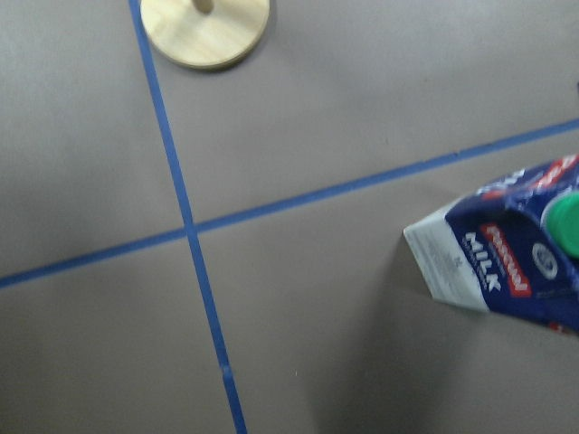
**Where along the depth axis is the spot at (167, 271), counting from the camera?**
approx. 39.7 cm

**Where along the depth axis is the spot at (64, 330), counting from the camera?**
approx. 39.3 cm

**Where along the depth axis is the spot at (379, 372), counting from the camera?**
approx. 38.5 cm

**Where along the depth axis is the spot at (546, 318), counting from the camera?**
approx. 23.1 cm

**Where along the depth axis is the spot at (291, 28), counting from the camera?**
approx. 41.6 cm

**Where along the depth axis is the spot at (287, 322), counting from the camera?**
approx. 39.1 cm

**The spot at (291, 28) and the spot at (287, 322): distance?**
approx. 28.6 cm

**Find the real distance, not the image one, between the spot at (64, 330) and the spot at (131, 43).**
approx. 28.5 cm

